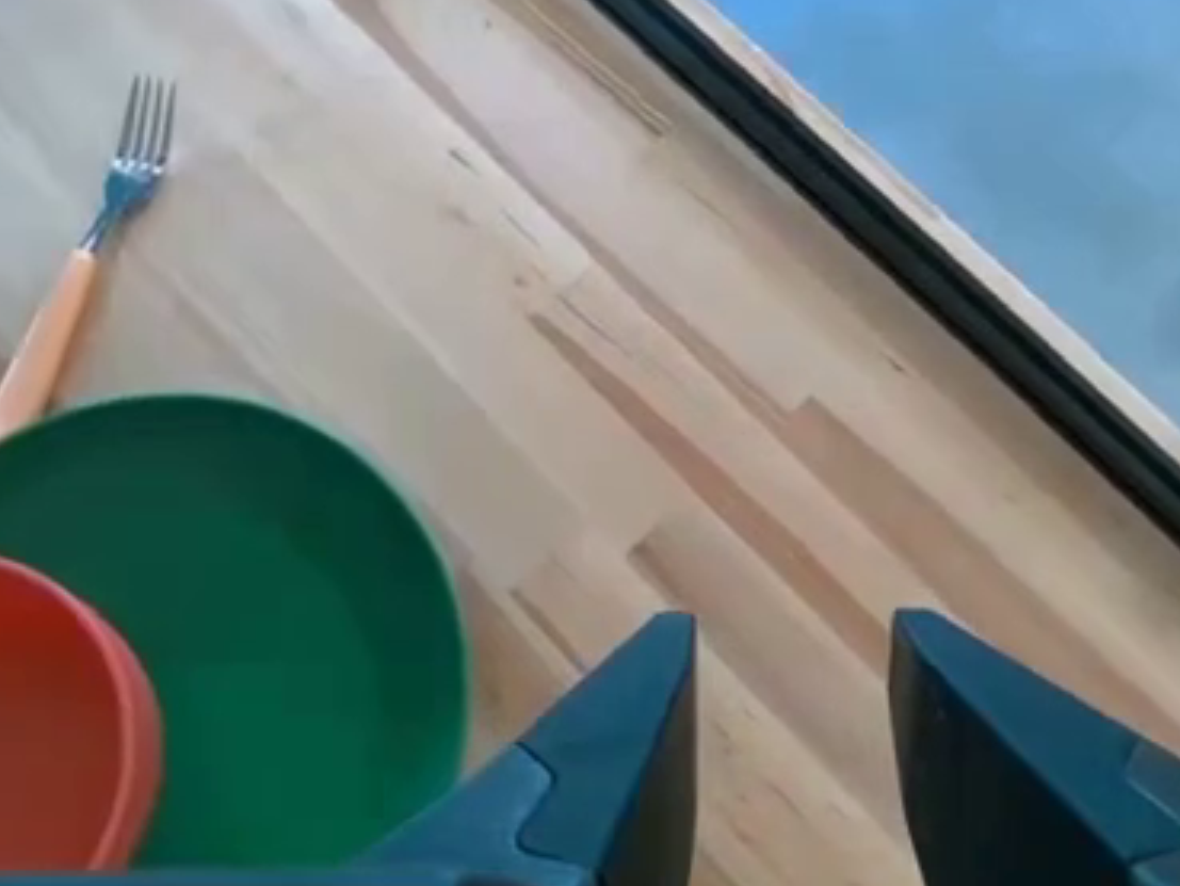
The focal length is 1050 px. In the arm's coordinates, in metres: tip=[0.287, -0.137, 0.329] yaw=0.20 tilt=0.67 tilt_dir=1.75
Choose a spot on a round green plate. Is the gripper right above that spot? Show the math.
Round green plate: at (190, 506)
Spot straight below the gripper: (723, 769)
Gap right in the picture ≈ -0.235 m
Gap up in the picture ≈ 0.108 m
Picture right, in the arm's axes = (cos(yaw), sin(yaw)) = (cos(0.20), sin(0.20)) = (0.980, 0.199)
Picture up, in the arm's axes = (-sin(yaw), cos(yaw)) = (-0.199, 0.980)
Move = gap right × picture right + gap up × picture up = -0.235 × (0.980, 0.199) + 0.108 × (-0.199, 0.980) = (-0.252, 0.059) m
Target = tip + move = (0.287, -0.137) + (-0.252, 0.059) = (0.035, -0.078) m
Distance to move = √((-0.252)² + 0.059²) = 0.259 m
Lined up (within 0.02 m)? 0.259 ≥ 0.02, so no
